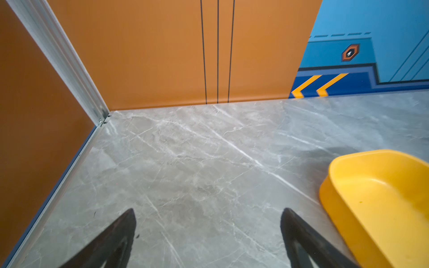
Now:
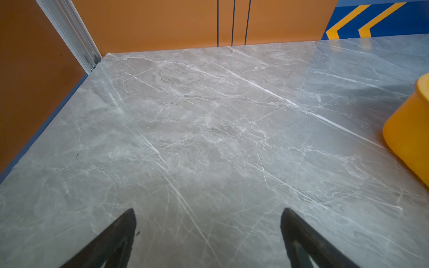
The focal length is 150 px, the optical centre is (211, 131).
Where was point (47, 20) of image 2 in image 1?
[70, 92]
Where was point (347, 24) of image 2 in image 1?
[308, 86]
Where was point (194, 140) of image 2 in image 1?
[184, 199]
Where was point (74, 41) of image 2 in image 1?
[88, 103]
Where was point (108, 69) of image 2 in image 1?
[116, 127]
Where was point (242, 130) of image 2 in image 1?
[221, 189]
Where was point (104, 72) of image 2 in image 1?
[112, 132]
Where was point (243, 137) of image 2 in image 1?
[221, 196]
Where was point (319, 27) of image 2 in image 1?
[286, 87]
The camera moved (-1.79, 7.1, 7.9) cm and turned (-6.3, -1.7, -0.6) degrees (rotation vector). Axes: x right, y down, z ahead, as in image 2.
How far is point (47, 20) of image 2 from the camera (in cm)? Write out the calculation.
Same point in image 1: (70, 92)
Lens distortion: small, but non-square pixels can throw off triangulation
Depth by eye ~ 30.3 cm
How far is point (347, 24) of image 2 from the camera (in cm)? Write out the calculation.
Same point in image 1: (308, 86)
Lens distortion: small, but non-square pixels can throw off triangulation
Depth by eye ~ 37.8 cm
